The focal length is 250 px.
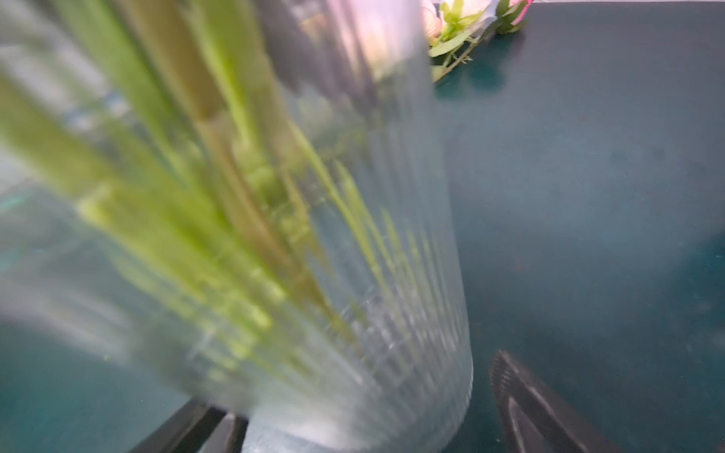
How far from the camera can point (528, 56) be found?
32.7 cm

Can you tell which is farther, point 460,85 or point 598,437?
point 460,85

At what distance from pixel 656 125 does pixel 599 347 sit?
0.682 ft

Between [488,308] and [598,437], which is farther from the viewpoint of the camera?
[488,308]

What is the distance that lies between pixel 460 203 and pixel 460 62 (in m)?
0.24

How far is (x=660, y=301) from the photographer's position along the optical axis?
0.14 m

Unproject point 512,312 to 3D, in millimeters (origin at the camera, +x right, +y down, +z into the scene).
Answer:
(87, 52, 156)

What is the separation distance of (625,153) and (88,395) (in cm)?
44.0

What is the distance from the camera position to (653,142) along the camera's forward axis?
21.0 cm

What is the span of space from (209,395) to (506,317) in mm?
196

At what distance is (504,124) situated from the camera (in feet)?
0.85

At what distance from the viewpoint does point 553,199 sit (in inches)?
7.76

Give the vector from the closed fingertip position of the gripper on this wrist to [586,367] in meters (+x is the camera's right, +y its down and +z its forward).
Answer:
(0.113, 0.021, 0.038)

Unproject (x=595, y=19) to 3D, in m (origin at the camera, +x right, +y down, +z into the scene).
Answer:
(0.315, -0.266, 0.354)

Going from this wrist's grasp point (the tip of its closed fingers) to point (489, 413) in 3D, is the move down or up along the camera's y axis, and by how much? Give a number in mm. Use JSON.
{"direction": "down", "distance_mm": 41}

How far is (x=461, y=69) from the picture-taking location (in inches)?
13.34

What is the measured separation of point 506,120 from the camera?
26.1cm

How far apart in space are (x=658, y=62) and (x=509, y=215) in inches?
10.45

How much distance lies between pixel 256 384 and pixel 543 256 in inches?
7.97

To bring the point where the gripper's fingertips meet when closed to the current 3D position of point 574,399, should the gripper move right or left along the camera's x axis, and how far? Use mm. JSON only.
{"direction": "right", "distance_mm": 101}

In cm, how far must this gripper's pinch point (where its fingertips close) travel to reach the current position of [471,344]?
8.2

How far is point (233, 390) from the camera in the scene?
8.6 centimetres

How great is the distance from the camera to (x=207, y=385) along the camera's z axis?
16.5 cm

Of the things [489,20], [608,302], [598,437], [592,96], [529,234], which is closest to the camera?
[598,437]

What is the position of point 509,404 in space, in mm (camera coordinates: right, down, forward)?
(46, 56, 83)

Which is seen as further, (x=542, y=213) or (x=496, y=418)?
(x=542, y=213)

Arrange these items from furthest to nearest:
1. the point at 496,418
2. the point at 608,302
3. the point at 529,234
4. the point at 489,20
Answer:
the point at 489,20 > the point at 529,234 > the point at 608,302 > the point at 496,418
